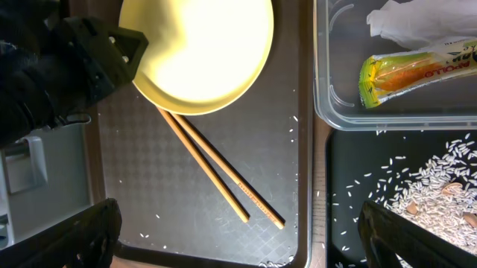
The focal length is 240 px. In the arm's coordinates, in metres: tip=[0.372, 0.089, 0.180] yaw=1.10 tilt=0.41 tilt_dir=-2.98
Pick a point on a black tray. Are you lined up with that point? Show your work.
Black tray: at (360, 151)
Going straight down, the gripper lands at: (278, 147)
Error right in the picture ≈ 0.085 m
Error up in the picture ≈ 0.000 m
Picture right, in the arm's axes = (cos(yaw), sin(yaw)) = (cos(1.10), sin(1.10)) = (0.454, 0.891)
Picture up, in the arm's axes = (-sin(yaw), cos(yaw)) = (-0.891, 0.454)
Move = error right * picture right + error up * picture up = 0.085 * (0.454, 0.891) + 0.000 * (-0.891, 0.454) = (0.039, 0.076) m
Target = tip + move = (0.372, 0.089) + (0.039, 0.076) = (0.411, 0.165) m
Length of the move = sqrt(0.039^2 + 0.076^2) = 0.085 m
Lined up (within 0.02 m)? 0.085 >= 0.02, so no
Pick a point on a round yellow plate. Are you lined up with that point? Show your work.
Round yellow plate: at (209, 36)
Going straight down, the gripper lands at: (278, 147)
Error right in the picture ≈ -0.081 m
Error up in the picture ≈ 0.128 m
Picture right, in the arm's axes = (cos(yaw), sin(yaw)) = (cos(1.10), sin(1.10)) = (0.454, 0.891)
Picture up, in the arm's axes = (-sin(yaw), cos(yaw)) = (-0.891, 0.454)
Move = error right * picture right + error up * picture up = -0.081 * (0.454, 0.891) + 0.128 * (-0.891, 0.454) = (-0.151, -0.014) m
Target = tip + move = (0.372, 0.089) + (-0.151, -0.014) = (0.221, 0.075) m
Length of the move = sqrt((-0.151)^2 + (-0.014)^2) = 0.152 m
Lined up (within 0.02 m)? 0.152 >= 0.02, so no
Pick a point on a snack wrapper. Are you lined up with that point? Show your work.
Snack wrapper: at (396, 73)
Going straight down, the gripper lands at: (278, 147)
Error right in the picture ≈ 0.108 m
Error up in the picture ≈ 0.077 m
Picture right, in the arm's axes = (cos(yaw), sin(yaw)) = (cos(1.10), sin(1.10)) = (0.454, 0.891)
Picture up, in the arm's axes = (-sin(yaw), cos(yaw)) = (-0.891, 0.454)
Move = error right * picture right + error up * picture up = 0.108 * (0.454, 0.891) + 0.077 * (-0.891, 0.454) = (-0.020, 0.131) m
Target = tip + move = (0.372, 0.089) + (-0.020, 0.131) = (0.352, 0.220) m
Length of the move = sqrt((-0.020)^2 + 0.131^2) = 0.133 m
Lined up (within 0.02 m)? 0.133 >= 0.02, so no
